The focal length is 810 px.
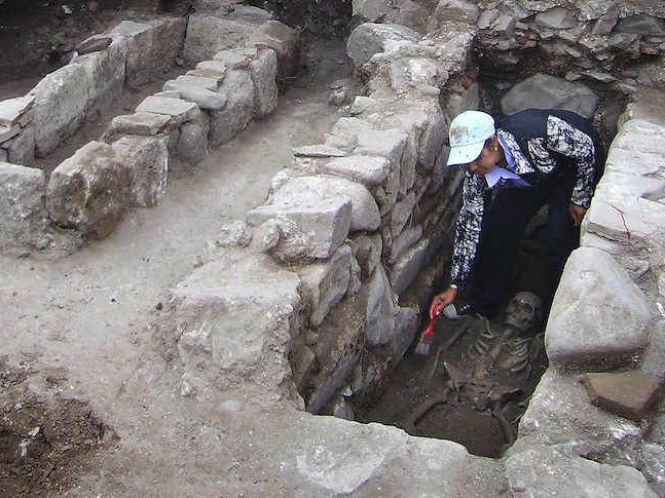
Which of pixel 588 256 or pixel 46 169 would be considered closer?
pixel 588 256

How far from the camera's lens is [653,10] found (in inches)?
206

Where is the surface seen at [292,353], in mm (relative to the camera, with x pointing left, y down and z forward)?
(171, 448, 3473)

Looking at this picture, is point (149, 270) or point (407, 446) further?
point (149, 270)

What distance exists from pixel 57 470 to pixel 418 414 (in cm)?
219

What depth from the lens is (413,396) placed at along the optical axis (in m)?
4.77

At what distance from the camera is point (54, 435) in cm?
310

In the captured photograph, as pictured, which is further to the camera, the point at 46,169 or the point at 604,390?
the point at 46,169

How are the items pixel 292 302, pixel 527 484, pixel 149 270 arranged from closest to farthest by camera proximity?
pixel 527 484, pixel 292 302, pixel 149 270

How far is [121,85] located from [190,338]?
287cm

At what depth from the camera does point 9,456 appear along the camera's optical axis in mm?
3064

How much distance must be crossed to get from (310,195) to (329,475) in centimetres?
157

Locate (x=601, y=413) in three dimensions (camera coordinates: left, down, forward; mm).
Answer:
(-991, 605, 3002)

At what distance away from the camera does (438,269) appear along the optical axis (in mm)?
5397

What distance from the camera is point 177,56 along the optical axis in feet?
20.9

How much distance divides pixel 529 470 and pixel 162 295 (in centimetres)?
196

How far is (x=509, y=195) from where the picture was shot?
5064 mm

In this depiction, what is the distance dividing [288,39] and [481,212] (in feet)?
7.27

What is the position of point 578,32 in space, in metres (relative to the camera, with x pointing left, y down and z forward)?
(-1.64, -1.45, 5.44)

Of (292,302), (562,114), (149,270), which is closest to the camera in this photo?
(292,302)

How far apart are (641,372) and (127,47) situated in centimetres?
409

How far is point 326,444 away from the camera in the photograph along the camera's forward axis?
300 centimetres

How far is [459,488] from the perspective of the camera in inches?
111
